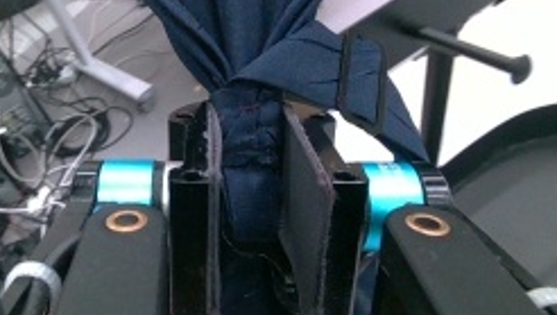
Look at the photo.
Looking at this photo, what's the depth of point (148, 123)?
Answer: 147 centimetres
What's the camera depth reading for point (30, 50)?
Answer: 194 centimetres
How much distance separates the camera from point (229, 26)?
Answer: 8 centimetres
